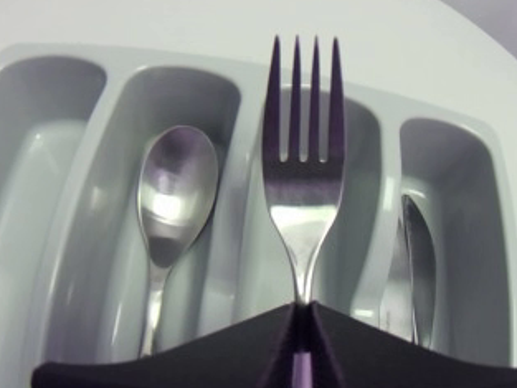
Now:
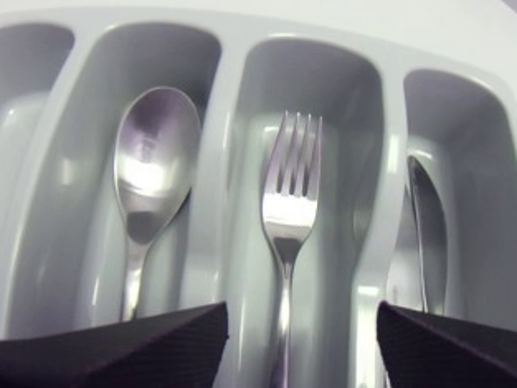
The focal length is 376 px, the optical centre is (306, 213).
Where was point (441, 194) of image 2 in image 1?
[432, 229]
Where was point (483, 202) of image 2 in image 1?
[468, 237]
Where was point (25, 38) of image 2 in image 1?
[57, 70]
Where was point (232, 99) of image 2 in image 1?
[250, 142]
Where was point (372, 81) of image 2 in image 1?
[372, 129]
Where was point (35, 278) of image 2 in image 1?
[68, 292]
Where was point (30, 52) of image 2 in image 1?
[59, 81]
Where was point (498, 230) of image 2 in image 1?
[481, 262]
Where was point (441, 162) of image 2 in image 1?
[433, 200]
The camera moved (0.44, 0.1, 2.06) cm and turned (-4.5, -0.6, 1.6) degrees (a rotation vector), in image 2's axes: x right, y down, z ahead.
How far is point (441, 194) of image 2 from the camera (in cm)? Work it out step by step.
In image 1: (432, 229)
Lens distortion: too large to triangulate
Estimated depth ≈ 19.2 cm
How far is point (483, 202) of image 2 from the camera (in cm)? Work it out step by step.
In image 1: (468, 237)
Lens distortion: too large to triangulate
Estimated depth ≈ 16.3 cm
